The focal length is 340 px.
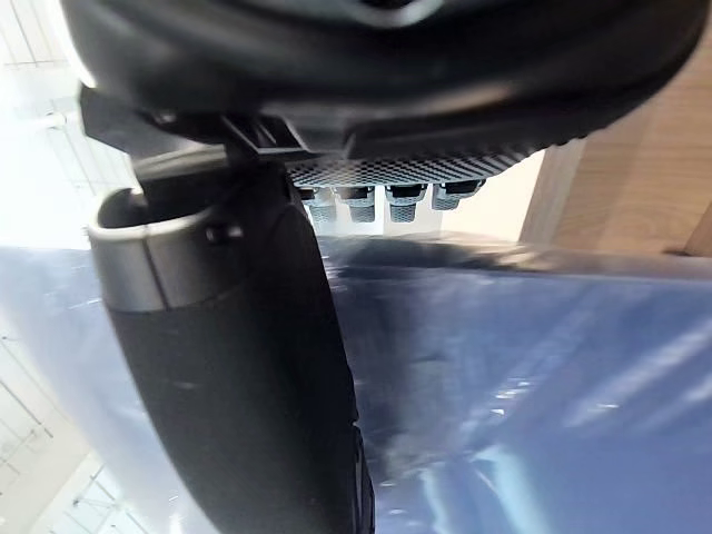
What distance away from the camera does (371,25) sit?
4.3 centimetres

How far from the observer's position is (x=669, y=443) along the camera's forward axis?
0.354ft

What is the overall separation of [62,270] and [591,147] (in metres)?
0.601

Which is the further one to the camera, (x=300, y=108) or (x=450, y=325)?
(x=450, y=325)

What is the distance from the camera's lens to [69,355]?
13.8cm

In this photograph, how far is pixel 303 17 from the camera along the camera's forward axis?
0.043 meters

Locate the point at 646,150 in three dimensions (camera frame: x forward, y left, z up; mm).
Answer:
(476, -405, 172)

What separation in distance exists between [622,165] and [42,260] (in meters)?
0.640

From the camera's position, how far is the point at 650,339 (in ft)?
0.303

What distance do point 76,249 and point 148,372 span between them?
0.333 feet

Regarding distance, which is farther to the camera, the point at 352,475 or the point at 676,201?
the point at 676,201

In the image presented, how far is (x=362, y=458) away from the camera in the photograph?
4.17 inches

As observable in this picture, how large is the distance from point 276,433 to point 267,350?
1.7 centimetres

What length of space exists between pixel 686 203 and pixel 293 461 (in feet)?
2.223

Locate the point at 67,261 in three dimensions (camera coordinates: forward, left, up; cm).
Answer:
(12.3, 10.9, 0.3)

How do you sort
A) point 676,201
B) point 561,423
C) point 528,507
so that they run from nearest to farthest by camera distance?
point 561,423 → point 528,507 → point 676,201

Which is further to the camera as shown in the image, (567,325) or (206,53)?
(567,325)

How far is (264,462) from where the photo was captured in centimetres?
6.1

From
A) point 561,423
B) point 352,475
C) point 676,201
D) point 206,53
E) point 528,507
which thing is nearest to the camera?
point 206,53

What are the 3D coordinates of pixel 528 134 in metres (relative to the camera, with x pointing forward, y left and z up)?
(0.058, -0.029, 0.024)

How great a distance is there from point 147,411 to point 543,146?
0.271 ft

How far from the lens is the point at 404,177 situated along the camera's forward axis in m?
0.086

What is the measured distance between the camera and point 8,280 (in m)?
0.129
